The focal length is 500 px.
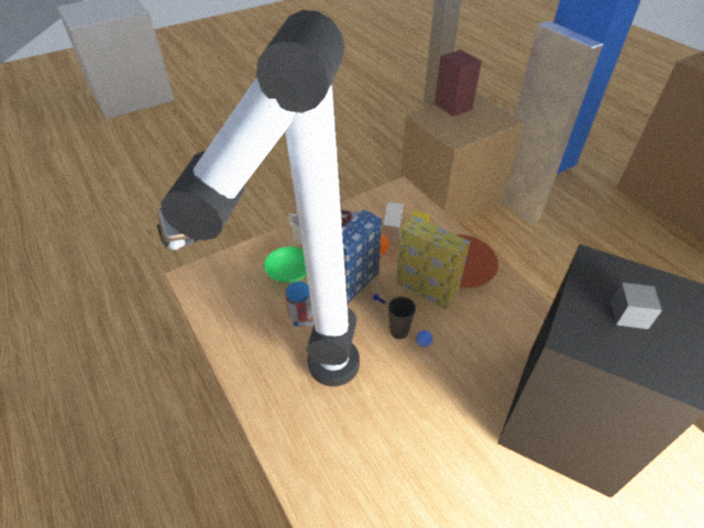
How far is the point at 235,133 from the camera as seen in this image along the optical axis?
28.22 inches

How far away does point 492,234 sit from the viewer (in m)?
2.850

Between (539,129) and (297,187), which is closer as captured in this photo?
(297,187)

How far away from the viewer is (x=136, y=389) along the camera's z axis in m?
2.183

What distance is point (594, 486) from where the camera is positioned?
1.041 meters

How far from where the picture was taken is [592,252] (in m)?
0.993

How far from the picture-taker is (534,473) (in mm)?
1076

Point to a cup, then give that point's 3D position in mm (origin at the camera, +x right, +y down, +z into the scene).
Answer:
(403, 310), at (135, 123, 1309)

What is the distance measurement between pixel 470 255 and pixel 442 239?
11.56 inches

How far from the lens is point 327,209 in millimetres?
850

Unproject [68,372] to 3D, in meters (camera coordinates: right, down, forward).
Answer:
(-1.282, 0.490, 2.245)

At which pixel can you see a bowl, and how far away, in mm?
(286, 264), 1501 mm

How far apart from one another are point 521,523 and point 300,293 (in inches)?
28.37

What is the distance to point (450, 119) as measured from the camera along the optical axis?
2.663 m

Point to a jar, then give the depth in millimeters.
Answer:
(298, 301), 1295 millimeters

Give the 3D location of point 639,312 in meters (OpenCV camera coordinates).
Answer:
(0.487, 0.083, 0.839)

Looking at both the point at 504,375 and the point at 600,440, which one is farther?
the point at 504,375

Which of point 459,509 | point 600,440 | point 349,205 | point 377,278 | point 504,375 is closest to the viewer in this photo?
point 600,440

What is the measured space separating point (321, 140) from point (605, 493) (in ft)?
3.040

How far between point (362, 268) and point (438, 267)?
21.0 centimetres

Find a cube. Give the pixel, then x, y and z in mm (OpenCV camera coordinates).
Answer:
(636,306), at (477, 71, 832)
